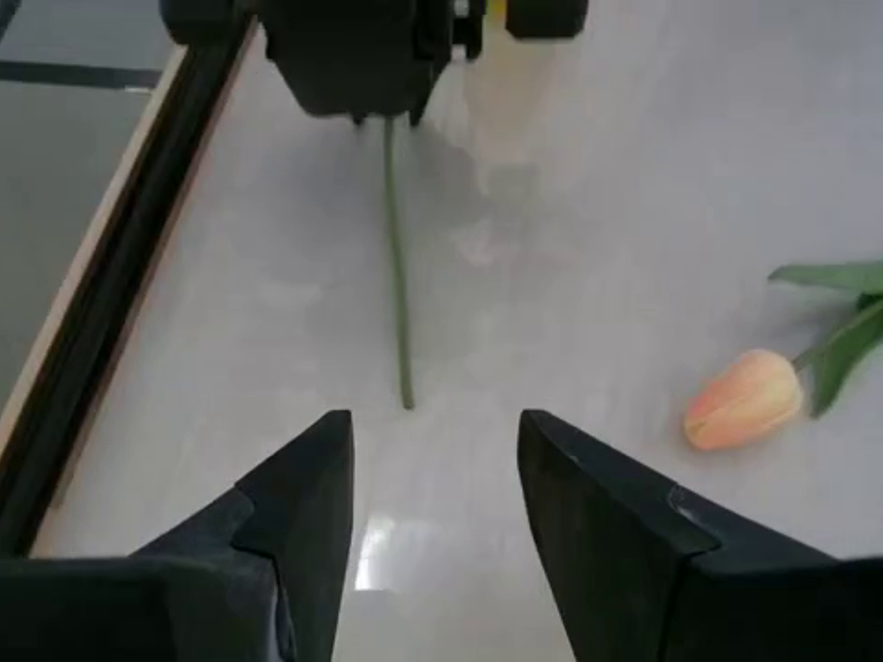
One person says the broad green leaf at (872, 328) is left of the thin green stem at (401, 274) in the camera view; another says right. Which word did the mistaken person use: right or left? left
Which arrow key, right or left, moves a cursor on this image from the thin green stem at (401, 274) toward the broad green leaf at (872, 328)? right
